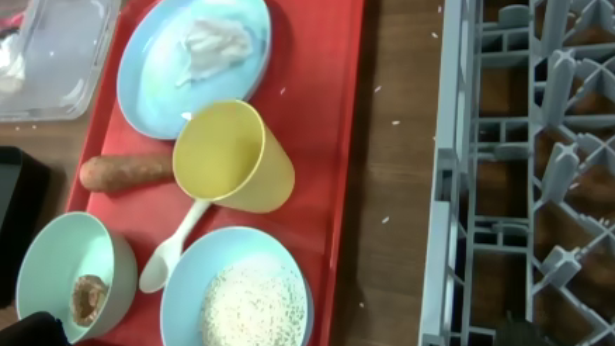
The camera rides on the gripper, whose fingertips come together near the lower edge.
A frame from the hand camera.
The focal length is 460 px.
Distance from the claw tips to the cup near 232,165 is estimated at 284 mm.
